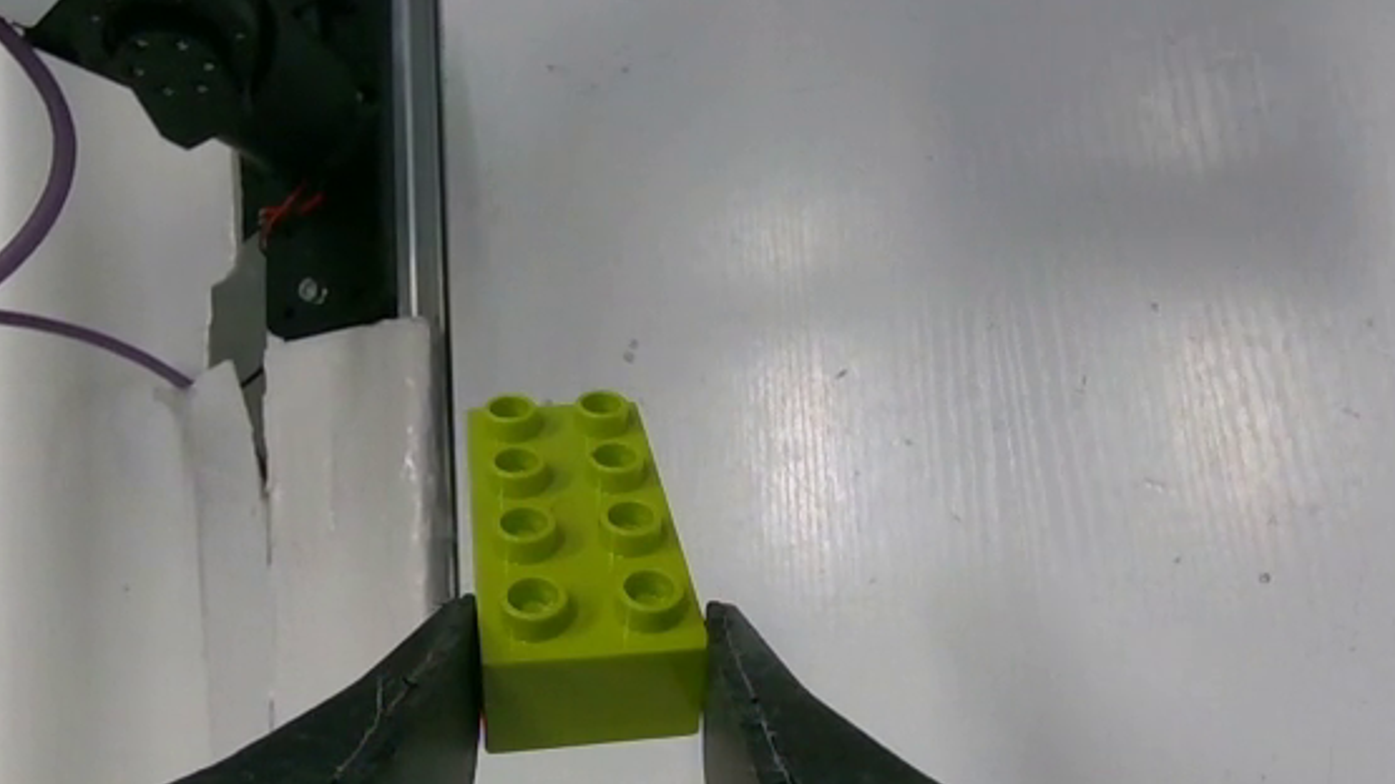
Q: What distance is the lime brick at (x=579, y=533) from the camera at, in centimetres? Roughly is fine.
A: 15cm.
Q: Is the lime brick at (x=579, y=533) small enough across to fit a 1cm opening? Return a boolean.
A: False
